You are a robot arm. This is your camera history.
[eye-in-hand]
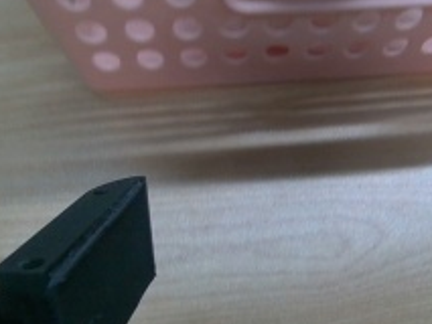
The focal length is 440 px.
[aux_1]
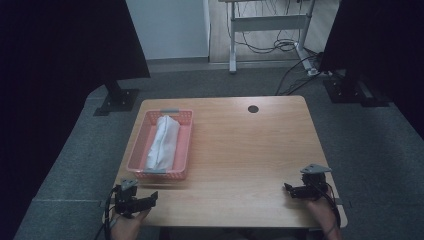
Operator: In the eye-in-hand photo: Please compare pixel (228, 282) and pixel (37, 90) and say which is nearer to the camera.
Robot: pixel (228, 282)
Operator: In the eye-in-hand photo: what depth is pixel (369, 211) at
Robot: 15.4 centimetres
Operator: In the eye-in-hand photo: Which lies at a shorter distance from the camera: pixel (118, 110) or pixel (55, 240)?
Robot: pixel (55, 240)
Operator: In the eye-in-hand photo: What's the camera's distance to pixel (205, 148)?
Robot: 17.2 centimetres
